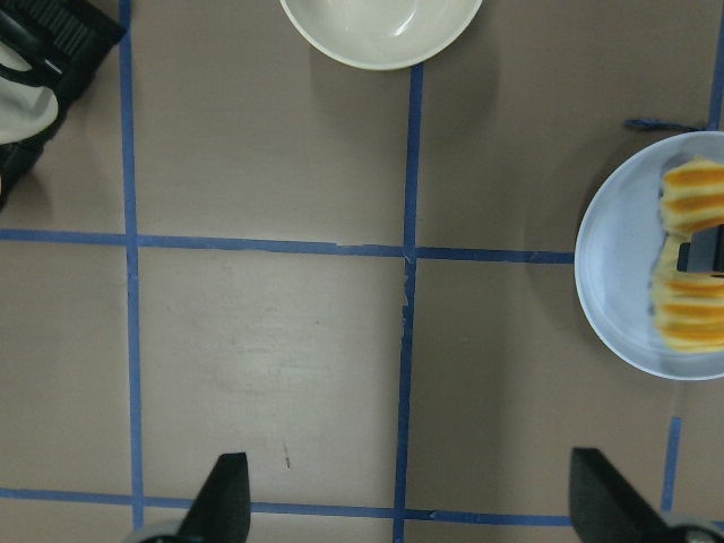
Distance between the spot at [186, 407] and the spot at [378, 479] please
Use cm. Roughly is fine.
19 centimeters

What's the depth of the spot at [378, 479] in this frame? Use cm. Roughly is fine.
48 centimeters

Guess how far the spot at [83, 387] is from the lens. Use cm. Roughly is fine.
47 centimeters

